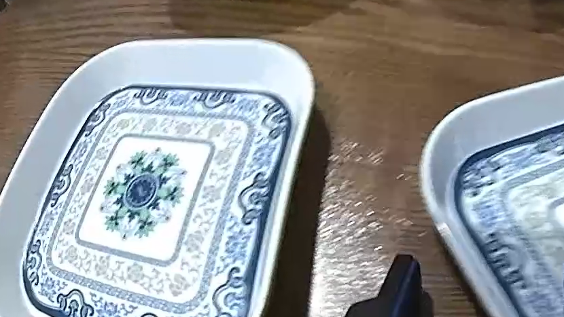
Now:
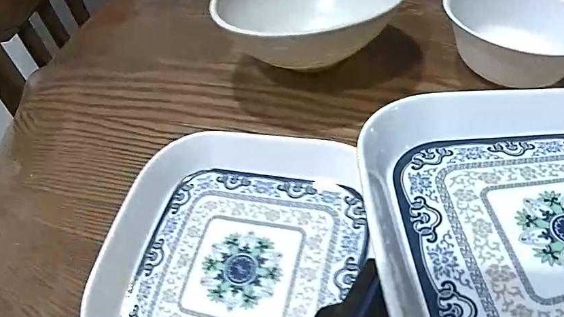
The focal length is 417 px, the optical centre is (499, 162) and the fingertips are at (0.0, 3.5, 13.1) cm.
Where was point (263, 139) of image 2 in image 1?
[185, 44]
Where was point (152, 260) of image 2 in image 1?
[59, 188]
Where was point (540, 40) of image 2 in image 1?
out of view
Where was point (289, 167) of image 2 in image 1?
[211, 75]
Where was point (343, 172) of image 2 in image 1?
[267, 77]
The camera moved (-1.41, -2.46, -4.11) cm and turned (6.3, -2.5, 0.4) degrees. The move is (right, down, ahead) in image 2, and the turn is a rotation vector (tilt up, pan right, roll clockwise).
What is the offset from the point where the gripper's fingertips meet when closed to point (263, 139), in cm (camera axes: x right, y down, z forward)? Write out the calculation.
In image 1: (185, 44)
Lens distortion: too large to triangulate
Depth by eye ≈ 20.3 cm
Right of the camera ≈ -13.0 cm
Down from the camera ≈ -1.3 cm
Offset = (right, down, depth) − fingertips = (-13.0, -1.3, 20.3) − (0.0, 3.5, 13.1) = (-13.0, -4.8, 7.2) cm
Between the fingers? no
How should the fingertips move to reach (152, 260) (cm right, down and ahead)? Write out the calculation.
In image 1: (59, 188)
Lens distortion: too large to triangulate
Depth by eye ≈ 15.0 cm
Right of the camera ≈ -17.4 cm
Down from the camera ≈ 4.9 cm
Offset = (right, down, depth) − fingertips = (-17.4, 4.9, 15.0) − (0.0, 3.5, 13.1) = (-17.4, 1.4, 1.9) cm
Between the fingers? no
